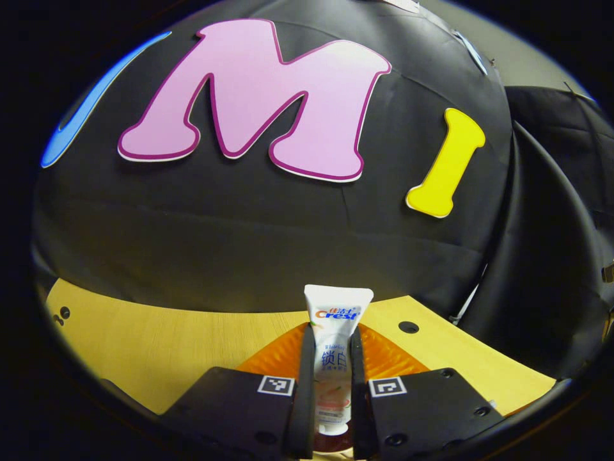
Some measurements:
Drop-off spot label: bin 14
How much greater is the camera distance to point <306, 105> than to the toothpaste at <336, 333> in mm? Answer: 110 mm
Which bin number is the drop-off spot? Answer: Bin 14
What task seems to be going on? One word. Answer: Grasping
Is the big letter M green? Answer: No, it's pink.
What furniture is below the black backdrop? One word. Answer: Table
is point <394, 102> further away than 580 mm from cam
(Y/N) Answer: N
Can you measure point <166, 224> to the toothpaste at <336, 333> in mm? Answer: 265 mm
